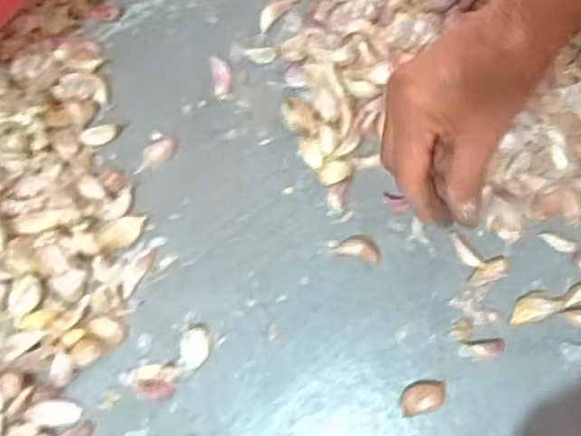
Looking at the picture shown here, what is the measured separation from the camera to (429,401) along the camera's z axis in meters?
0.403

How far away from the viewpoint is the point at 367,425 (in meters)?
0.415

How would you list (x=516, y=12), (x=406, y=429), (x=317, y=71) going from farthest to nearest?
(x=317, y=71) > (x=406, y=429) > (x=516, y=12)

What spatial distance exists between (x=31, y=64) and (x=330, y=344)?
0.292 meters

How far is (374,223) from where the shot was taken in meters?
0.442

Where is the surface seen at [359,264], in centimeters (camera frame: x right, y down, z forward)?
(4.9, 3.2, 43.9)

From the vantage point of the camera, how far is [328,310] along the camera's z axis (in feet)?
1.433

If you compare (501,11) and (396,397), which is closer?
(501,11)

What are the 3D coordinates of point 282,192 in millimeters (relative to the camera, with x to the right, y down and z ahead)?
(-4, -18, 456)

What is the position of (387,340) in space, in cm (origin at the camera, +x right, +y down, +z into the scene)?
(6.5, 8.1, 42.3)

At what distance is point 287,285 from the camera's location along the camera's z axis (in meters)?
0.445

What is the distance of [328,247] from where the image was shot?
0.443 m

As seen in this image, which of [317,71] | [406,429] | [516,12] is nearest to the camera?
[516,12]

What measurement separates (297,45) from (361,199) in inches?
4.83

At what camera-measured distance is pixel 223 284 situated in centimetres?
45.1

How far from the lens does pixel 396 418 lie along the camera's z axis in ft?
1.350

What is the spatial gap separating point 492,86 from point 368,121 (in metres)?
0.132

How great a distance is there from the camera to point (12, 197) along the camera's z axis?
18.37 inches

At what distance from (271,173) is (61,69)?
0.574 ft

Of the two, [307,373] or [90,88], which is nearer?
[307,373]

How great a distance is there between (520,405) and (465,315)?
6.8 centimetres

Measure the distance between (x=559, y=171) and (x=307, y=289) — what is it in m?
0.193

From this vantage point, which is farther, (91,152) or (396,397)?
(91,152)
